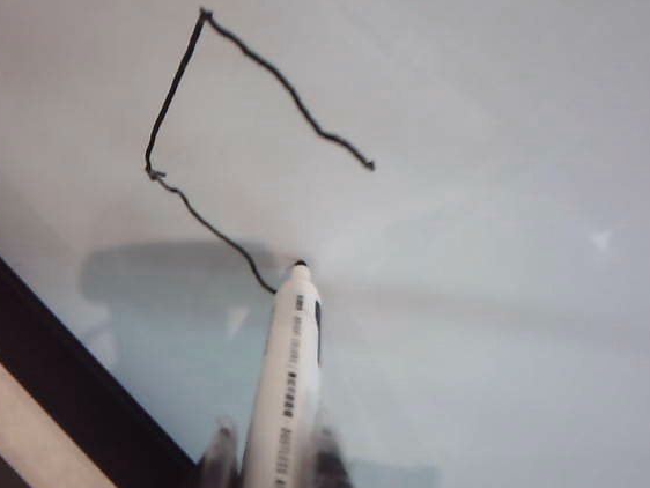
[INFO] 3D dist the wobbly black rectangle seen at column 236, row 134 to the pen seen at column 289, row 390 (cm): 9.6
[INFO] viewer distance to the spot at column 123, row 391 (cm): 29.8
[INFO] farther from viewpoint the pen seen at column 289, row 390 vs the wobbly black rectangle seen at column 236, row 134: wobbly black rectangle
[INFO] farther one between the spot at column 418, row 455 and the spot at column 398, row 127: spot at column 418, row 455
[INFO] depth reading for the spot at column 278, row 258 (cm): 18.9
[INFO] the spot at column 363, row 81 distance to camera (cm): 14.3
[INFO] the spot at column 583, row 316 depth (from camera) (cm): 14.0
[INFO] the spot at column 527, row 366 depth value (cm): 15.5
